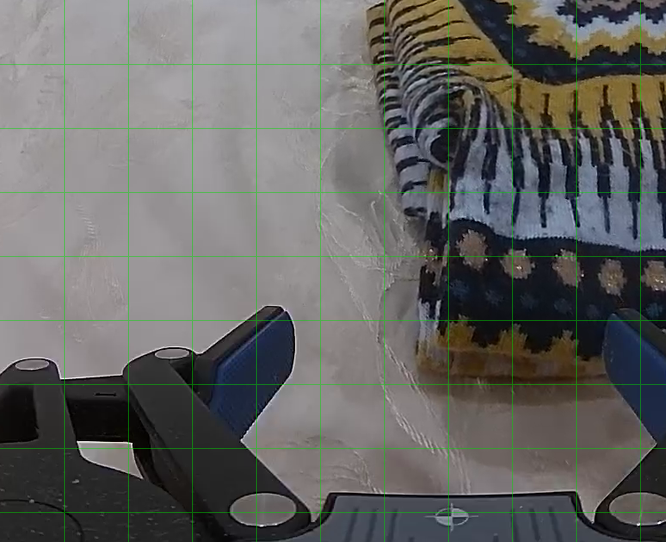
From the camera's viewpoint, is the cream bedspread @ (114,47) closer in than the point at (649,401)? No.
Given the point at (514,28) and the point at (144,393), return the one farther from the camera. The point at (514,28).
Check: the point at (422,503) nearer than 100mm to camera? Yes.
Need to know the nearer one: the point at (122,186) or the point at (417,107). The point at (417,107).
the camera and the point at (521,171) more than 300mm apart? No.
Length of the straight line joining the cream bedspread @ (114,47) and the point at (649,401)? Approximately 335mm.
